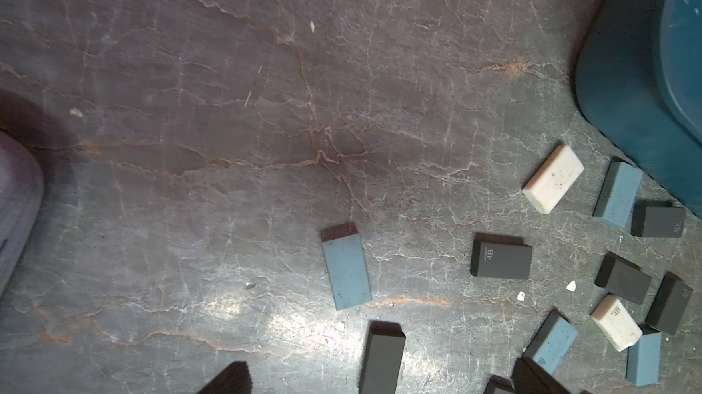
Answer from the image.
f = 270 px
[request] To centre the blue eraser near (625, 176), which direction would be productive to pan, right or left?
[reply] right
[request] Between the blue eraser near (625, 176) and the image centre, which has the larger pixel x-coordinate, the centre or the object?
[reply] the object
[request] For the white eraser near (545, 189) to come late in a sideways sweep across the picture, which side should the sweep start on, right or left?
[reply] left
